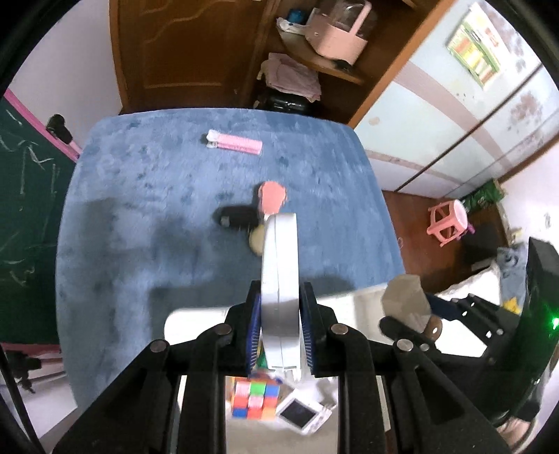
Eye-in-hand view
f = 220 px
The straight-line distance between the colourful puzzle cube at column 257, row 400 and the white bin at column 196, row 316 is 128 mm.
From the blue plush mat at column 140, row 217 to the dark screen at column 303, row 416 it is 385 mm.
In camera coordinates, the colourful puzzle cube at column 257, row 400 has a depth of 198 mm.
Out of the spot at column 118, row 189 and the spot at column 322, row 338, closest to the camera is the spot at column 322, row 338.
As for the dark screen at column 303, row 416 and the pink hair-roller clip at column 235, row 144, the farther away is the pink hair-roller clip.
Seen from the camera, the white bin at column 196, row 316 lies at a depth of 195 mm.
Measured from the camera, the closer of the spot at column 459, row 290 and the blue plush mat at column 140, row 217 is the blue plush mat at column 140, row 217.
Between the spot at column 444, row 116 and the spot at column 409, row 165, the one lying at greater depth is the spot at column 409, row 165.
